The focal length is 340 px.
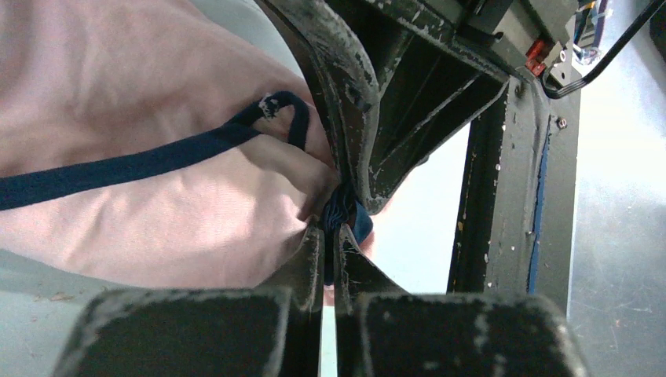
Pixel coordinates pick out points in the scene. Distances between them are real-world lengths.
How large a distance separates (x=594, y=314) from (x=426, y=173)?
0.826ft

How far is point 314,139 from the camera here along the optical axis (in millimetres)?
148

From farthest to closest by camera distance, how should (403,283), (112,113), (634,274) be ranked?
1. (634,274)
2. (403,283)
3. (112,113)

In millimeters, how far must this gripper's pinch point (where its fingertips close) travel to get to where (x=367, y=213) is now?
21

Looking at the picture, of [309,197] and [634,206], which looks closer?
[309,197]

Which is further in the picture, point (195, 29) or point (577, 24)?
point (577, 24)

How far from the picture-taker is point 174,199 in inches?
4.61

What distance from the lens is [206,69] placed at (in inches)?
5.08

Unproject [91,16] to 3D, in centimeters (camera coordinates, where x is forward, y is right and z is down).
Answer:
(11.3, -8.2, -5.8)

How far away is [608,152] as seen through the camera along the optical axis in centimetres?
36.6

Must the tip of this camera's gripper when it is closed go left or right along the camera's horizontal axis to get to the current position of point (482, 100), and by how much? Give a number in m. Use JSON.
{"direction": "right", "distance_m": 0.057}

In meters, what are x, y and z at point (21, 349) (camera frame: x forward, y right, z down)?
(0.101, -0.095, 0.048)

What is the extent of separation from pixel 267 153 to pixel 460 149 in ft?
0.474

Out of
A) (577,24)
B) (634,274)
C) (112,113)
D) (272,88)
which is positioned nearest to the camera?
(112,113)

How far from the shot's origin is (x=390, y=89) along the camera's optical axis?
110mm

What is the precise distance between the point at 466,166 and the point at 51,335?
0.236m

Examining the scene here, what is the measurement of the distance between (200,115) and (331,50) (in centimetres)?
7.3

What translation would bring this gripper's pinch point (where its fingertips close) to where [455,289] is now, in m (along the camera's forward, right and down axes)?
(0.085, 0.085, 0.051)

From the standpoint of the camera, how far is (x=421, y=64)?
11.2cm

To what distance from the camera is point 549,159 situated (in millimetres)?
284

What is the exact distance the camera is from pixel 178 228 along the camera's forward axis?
11.7cm

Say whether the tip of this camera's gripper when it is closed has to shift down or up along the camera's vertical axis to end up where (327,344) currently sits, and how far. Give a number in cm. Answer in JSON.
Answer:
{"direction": "down", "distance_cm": 2.0}

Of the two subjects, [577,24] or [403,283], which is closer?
[403,283]

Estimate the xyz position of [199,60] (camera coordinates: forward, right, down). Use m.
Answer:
(0.128, -0.052, -0.049)

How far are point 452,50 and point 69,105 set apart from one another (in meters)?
0.121

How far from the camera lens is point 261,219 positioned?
13.2 cm

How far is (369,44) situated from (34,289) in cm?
12.4
